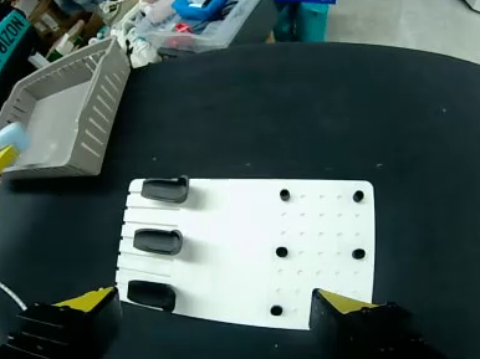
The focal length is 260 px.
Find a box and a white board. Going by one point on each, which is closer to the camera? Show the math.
Box: at (67, 108), depth ≈ 46.1 cm
White board: at (310, 226), depth ≈ 25.9 cm
Compare the depths: 25.9 < 46.1
Closer: white board
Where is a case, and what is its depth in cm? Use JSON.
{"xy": [9, 138], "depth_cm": 27.2}
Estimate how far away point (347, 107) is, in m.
0.29
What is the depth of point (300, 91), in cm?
31.7
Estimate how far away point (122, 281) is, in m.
0.30
